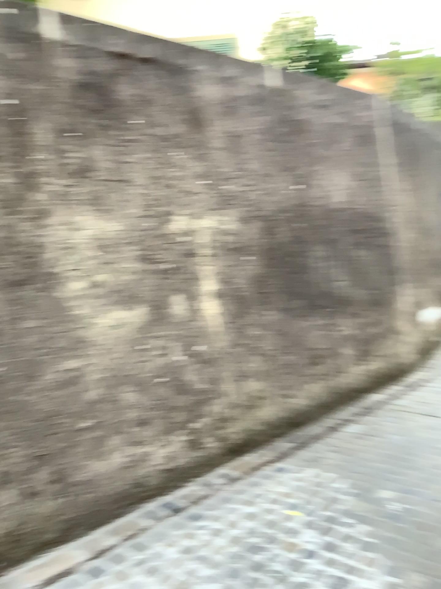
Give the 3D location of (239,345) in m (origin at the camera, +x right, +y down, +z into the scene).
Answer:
(0.12, 0.35, 3.30)

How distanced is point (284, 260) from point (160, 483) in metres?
1.82

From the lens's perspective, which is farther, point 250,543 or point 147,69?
point 147,69

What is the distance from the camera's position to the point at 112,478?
8.32 feet

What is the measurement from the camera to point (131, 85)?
276 centimetres

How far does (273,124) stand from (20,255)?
2.23 metres

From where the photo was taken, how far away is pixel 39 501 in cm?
225

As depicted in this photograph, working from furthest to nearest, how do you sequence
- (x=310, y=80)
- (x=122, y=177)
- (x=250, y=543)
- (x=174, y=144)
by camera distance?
(x=310, y=80), (x=174, y=144), (x=122, y=177), (x=250, y=543)

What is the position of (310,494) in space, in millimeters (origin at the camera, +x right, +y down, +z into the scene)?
(494, 1122, 2744)

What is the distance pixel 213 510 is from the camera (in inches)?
103

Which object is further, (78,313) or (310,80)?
(310,80)

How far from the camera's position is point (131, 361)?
2.67 m

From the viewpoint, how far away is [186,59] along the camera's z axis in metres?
3.05

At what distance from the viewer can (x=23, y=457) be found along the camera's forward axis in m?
2.21

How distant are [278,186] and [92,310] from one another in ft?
6.07

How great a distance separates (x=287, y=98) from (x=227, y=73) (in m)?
0.70

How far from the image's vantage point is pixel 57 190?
241 cm

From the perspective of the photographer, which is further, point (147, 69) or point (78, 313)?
point (147, 69)

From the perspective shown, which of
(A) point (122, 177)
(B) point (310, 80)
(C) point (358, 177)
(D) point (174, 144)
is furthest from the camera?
(C) point (358, 177)

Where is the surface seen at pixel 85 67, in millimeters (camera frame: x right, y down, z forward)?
(-705, -1166, 2547)

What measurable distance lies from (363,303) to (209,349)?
2.06m

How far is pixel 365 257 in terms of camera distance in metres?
4.66

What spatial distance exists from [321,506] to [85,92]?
2.49m
